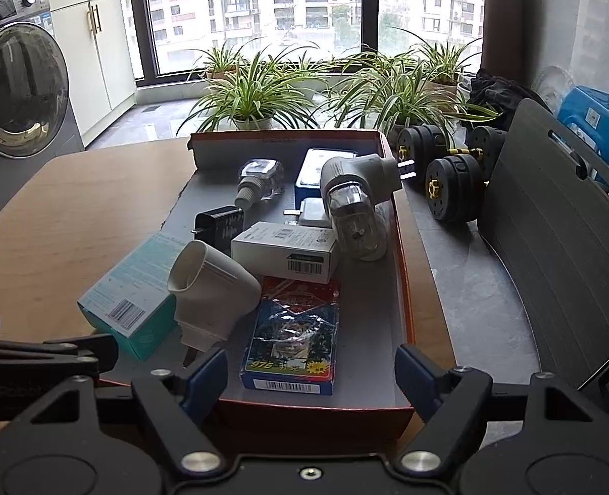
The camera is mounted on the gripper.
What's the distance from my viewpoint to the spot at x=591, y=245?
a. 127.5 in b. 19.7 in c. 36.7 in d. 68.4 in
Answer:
b
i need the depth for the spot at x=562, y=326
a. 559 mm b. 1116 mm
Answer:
a
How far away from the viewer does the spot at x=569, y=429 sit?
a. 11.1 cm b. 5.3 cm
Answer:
b
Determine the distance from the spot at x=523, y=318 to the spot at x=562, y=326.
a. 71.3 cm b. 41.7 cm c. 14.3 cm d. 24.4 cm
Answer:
c
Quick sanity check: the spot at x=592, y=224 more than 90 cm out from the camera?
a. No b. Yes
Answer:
a
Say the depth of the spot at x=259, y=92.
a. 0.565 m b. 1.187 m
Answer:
b
